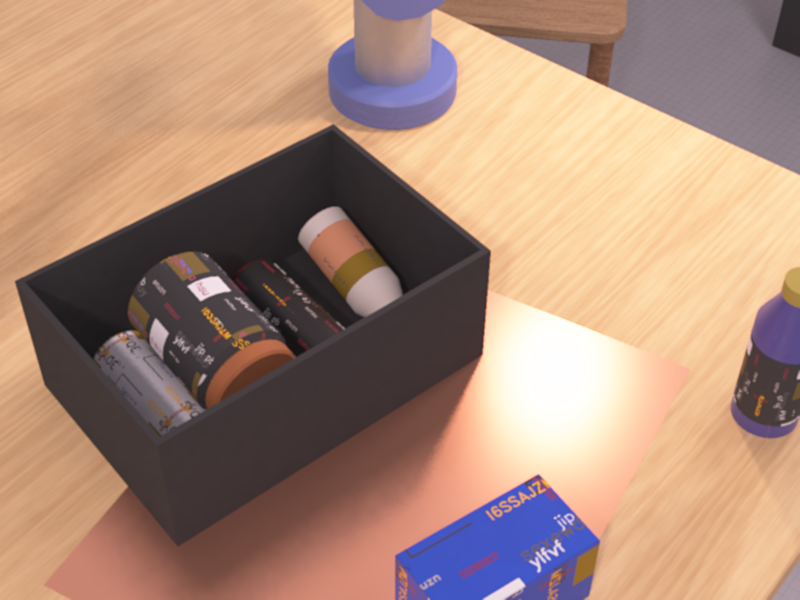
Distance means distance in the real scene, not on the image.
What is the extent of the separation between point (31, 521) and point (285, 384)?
0.22 m

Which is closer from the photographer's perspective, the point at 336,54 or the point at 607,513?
the point at 607,513

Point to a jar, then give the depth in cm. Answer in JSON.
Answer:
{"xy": [204, 328], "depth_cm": 96.2}

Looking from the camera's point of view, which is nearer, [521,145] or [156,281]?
[156,281]

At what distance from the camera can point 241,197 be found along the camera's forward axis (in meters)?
1.09

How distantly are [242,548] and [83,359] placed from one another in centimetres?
18.0

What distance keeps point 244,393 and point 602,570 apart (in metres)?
0.29

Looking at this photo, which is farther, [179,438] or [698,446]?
[698,446]

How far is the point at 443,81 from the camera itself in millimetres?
1309

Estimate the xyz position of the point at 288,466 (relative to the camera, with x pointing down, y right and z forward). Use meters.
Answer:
(0.127, -0.085, 1.007)

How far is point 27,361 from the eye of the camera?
1097 mm

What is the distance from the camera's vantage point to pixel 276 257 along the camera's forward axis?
46.07 inches

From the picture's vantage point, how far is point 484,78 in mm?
1371

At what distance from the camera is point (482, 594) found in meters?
0.86

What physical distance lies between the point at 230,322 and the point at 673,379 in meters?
0.37

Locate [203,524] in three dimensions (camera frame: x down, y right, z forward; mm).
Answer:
(165, -145, 977)

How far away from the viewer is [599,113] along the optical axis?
52.43 inches

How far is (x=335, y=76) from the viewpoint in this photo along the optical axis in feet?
4.31
